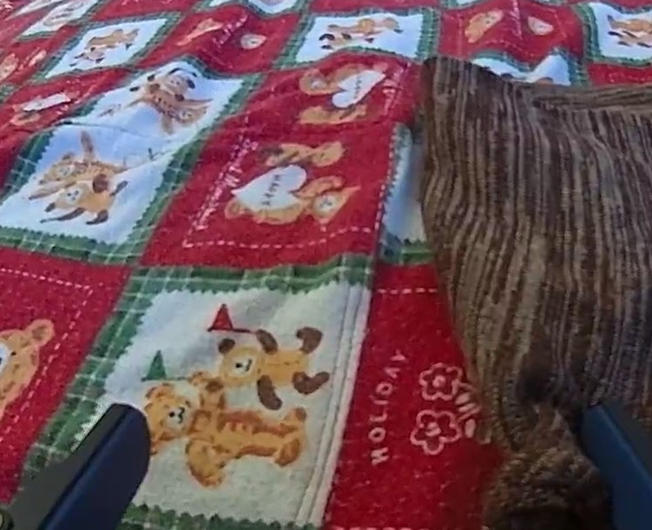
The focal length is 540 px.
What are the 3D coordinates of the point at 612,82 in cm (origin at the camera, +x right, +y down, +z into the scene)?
(14.5, -9.3, 23.1)

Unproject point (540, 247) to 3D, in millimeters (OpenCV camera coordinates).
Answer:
(57, -5, 133)

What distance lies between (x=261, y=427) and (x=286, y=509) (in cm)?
2.4

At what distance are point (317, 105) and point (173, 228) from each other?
0.320 feet

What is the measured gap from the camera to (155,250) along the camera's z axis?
18.3cm

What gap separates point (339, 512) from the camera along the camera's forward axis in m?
0.114

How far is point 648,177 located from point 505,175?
0.053m

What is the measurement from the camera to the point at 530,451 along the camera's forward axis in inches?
3.78

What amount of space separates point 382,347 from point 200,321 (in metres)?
0.056

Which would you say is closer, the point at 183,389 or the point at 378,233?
the point at 183,389

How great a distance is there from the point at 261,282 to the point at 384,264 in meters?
0.039

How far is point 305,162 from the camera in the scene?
0.213 m

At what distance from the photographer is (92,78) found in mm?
302

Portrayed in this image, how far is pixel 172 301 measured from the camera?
0.542ft

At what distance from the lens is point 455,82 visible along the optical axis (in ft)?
0.611

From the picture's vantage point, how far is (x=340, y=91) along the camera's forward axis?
0.251 m

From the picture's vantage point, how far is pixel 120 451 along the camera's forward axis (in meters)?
0.095

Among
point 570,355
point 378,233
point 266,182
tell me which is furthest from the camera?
point 266,182

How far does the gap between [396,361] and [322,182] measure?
8.6 centimetres

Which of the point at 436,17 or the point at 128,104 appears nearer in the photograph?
the point at 128,104

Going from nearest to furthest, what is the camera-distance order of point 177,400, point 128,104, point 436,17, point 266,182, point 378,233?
1. point 177,400
2. point 378,233
3. point 266,182
4. point 128,104
5. point 436,17

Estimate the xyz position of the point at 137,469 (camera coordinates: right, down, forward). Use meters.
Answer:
(-0.040, 0.043, 0.102)

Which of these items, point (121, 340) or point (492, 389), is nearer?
point (492, 389)
